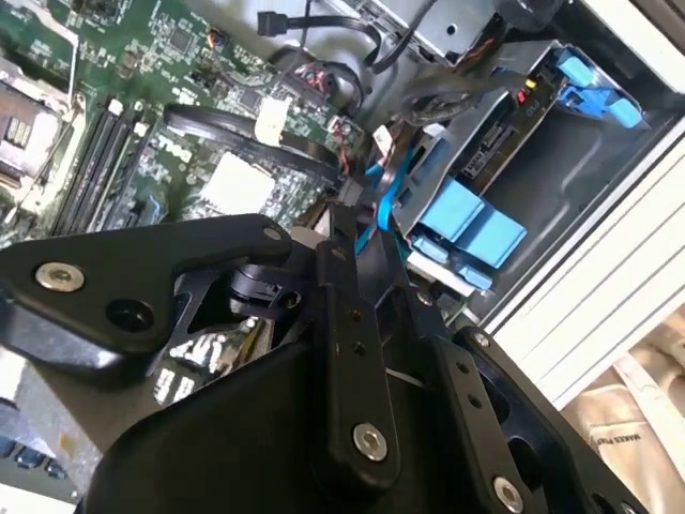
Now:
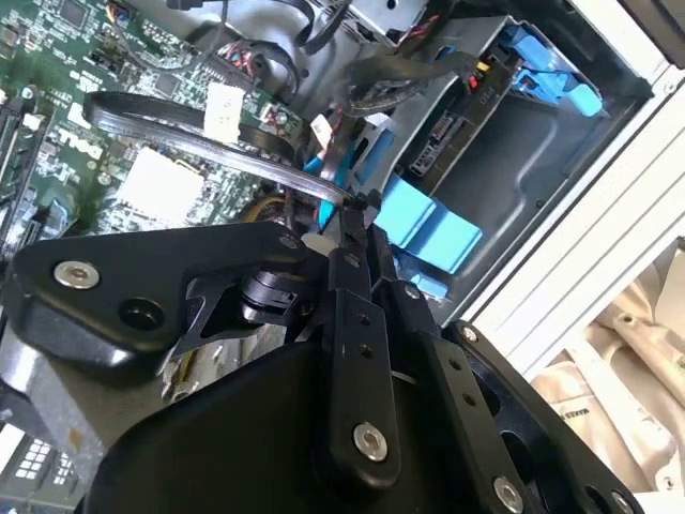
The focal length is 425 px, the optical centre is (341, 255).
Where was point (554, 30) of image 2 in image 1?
[598, 52]
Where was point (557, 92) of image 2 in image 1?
[600, 107]
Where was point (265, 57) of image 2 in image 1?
[335, 76]
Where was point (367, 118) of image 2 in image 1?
[425, 128]
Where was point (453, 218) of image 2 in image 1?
[499, 217]
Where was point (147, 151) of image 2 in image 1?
[228, 156]
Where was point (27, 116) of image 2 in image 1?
[137, 124]
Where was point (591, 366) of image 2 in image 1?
[643, 392]
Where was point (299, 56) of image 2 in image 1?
[365, 75]
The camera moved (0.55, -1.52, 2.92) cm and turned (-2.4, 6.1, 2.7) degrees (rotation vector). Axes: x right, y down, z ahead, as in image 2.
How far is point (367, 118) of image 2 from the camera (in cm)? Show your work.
In image 1: (425, 128)
Lens distortion: small
With the camera's turn undone = (425, 128) rotated by (2.4, -6.1, -2.7) degrees = (373, 108)
Disparity in y = 108 - 118 = -10 px
Pixels from centre = 108 - 255 = -147 px
Depth = (focal length · move down - pixels from centre · move ahead) / disparity = (425 · (-1.52) - (-147) · 2.92) / (-10) = (-646 - (-429.24)) / (-10) = -216.76 / (-10) = 21.7 cm
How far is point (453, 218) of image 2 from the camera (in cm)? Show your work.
In image 1: (499, 217)
Lens distortion: small
With the camera's turn undone = (499, 217) rotated by (2.4, -6.1, -2.7) degrees = (448, 194)
Disparity in y = 194 - 218 = -24 px
Pixels from centre = 194 - 255 = -61 px
Depth = (focal length · move down - pixels from centre · move ahead) / disparity = (425 · (-1.52) - (-61) · 2.92) / (-24) = (-646 - (-178.12)) / (-24) = -467.88 / (-24) = 19.5 cm
